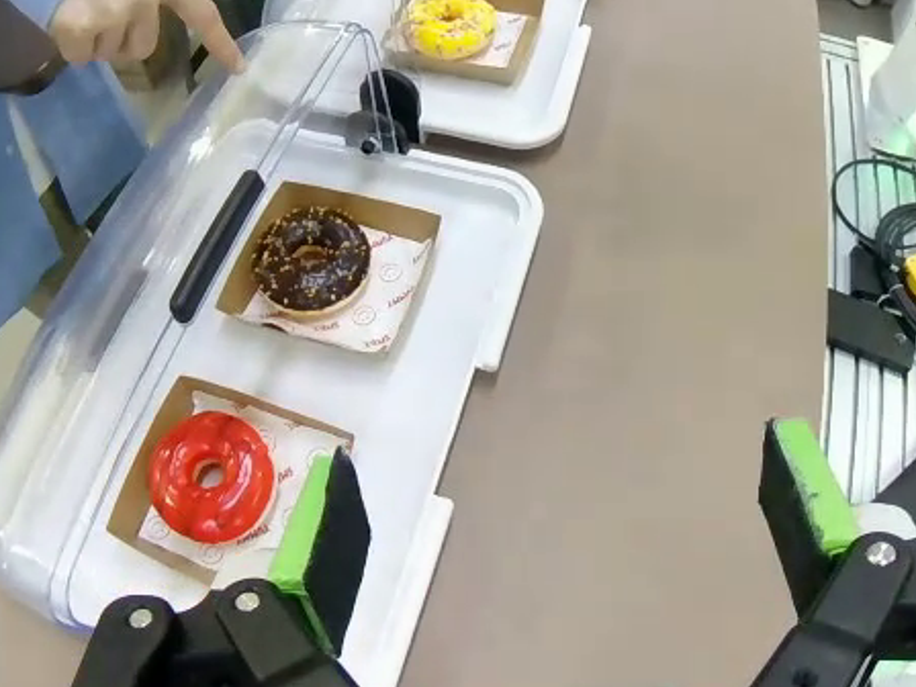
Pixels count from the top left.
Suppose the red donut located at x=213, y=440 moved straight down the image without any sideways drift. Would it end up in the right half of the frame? No.
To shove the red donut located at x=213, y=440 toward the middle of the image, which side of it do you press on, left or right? Left.
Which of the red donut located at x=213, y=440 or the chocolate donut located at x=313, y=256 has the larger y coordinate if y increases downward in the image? The red donut.
